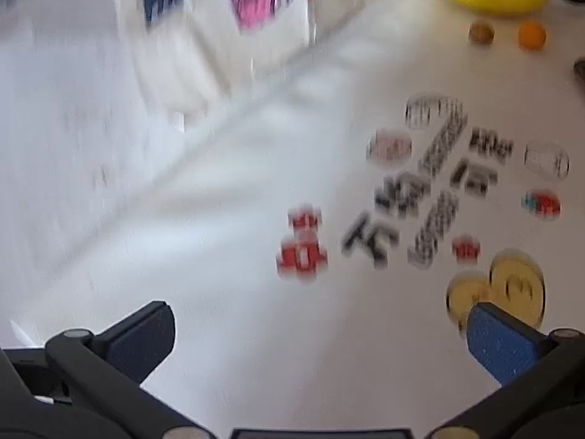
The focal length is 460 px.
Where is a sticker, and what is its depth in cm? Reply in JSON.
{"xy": [390, 147], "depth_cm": 34.4}
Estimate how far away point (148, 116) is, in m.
0.295
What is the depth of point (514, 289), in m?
0.247
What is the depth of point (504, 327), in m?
0.105
